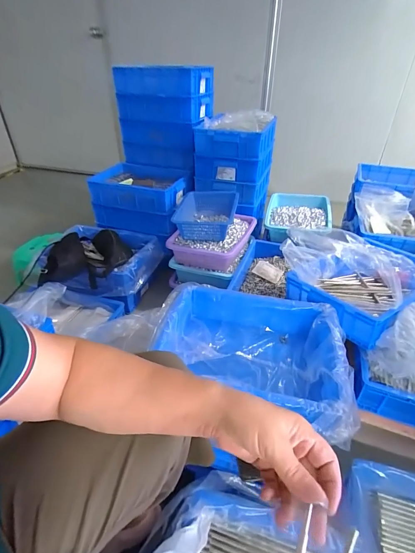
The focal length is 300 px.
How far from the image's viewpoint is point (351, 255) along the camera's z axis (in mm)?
1018

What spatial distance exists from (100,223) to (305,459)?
1.407 metres

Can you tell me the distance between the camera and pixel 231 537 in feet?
1.754

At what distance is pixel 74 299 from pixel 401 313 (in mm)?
1106

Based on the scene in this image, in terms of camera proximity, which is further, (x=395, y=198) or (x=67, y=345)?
(x=395, y=198)

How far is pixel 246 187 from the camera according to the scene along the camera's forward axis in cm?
131.4

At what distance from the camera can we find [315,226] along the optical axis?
1.326 metres

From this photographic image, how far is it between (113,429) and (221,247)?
87.1cm

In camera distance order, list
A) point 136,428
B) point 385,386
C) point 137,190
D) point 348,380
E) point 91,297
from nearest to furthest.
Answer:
1. point 136,428
2. point 348,380
3. point 385,386
4. point 91,297
5. point 137,190

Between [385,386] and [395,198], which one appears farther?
[395,198]

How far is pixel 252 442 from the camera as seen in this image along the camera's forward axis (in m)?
0.287

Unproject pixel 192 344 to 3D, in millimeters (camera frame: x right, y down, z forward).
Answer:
(-42, 188, 828)

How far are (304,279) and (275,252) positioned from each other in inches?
14.97

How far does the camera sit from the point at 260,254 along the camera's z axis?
1.326 metres

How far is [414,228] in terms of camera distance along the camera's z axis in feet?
3.743

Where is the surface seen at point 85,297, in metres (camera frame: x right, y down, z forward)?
(-0.486, 0.082, 1.196)

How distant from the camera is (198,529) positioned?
51.5 centimetres

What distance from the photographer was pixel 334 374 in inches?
24.46

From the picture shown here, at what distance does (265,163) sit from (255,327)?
866mm

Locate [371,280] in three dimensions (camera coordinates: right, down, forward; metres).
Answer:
(0.551, 0.015, 1.010)

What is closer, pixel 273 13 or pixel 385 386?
pixel 385 386

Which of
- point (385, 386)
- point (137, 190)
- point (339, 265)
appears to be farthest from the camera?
point (137, 190)

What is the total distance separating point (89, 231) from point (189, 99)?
806 mm
